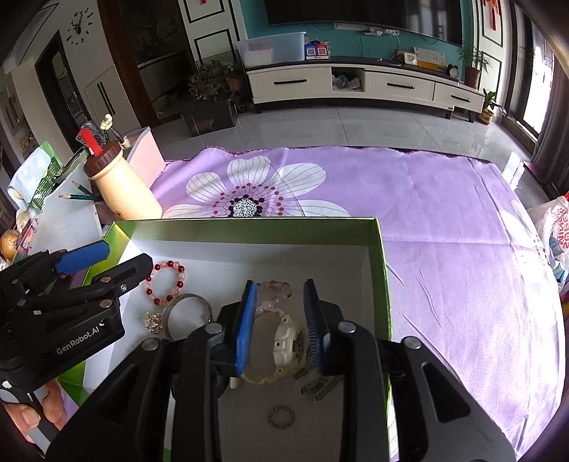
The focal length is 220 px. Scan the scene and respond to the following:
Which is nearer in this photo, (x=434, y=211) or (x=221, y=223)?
(x=221, y=223)

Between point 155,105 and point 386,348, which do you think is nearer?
point 386,348

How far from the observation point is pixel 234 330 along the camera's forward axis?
79 mm

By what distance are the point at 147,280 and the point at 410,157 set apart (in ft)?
1.419

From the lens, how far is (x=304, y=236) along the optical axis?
0.179 meters

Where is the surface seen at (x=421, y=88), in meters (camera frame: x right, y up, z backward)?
(1.075, 1.091, -1.147)

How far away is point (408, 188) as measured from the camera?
10.49 inches

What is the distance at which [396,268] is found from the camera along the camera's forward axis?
201 mm

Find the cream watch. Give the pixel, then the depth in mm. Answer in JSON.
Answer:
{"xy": [285, 343], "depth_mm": 136}

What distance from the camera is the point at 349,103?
1422 millimetres

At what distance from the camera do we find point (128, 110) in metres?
1.741

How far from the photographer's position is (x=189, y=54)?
1.332 m

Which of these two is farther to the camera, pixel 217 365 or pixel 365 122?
pixel 365 122

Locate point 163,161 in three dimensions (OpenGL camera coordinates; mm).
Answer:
(-243, 144, -390)

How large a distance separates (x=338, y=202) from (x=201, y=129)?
1.593 meters

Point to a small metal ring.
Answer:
(281,415)

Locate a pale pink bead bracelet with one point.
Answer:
(276, 289)

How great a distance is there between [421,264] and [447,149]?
1379 mm

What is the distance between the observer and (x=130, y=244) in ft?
0.750

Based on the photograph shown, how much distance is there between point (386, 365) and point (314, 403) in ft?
0.374
